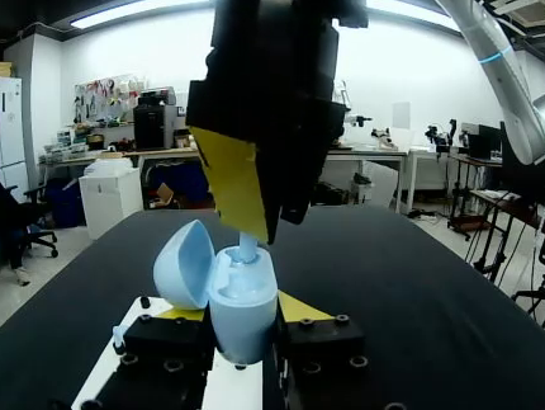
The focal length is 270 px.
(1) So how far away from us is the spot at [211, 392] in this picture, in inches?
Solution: Somewhere near 7 in.
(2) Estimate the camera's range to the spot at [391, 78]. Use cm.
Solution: It's 283 cm away.
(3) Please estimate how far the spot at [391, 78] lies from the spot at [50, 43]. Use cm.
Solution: Approximately 465 cm.
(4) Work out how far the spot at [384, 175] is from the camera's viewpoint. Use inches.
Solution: Depth: 101 in.
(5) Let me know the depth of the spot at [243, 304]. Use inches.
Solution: I'd estimate 3 in.
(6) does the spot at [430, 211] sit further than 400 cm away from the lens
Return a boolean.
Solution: false
